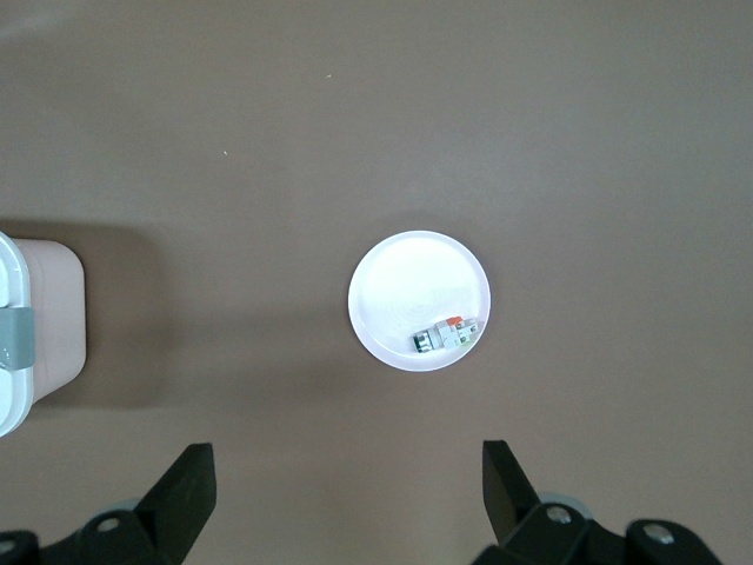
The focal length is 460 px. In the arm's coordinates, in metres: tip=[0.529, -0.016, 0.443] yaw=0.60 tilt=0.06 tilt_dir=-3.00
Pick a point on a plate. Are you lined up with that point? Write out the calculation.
Plate: pixel (419, 279)
Going straight down, the gripper lands at: (385, 299)
Offset right in the picture ~ 0.046 m
Offset up in the picture ~ 0.026 m
Picture right, in the arm's axes = (cos(yaw), sin(yaw)) = (cos(0.60), sin(0.60)) = (0.825, 0.565)
Picture up, in the arm's axes = (-sin(yaw), cos(yaw)) = (-0.565, 0.825)
Move = offset right * picture right + offset up * picture up = 0.046 * (0.825, 0.565) + 0.026 * (-0.565, 0.825) = (0.023, 0.047) m
Goal = tip + move = (0.529, -0.016) + (0.023, 0.047) = (0.552, 0.031) m
Length of the move = sqrt(0.023**2 + 0.047**2) = 0.052 m
Lined up (within 0.02 m)? 0.052 >= 0.02, so no
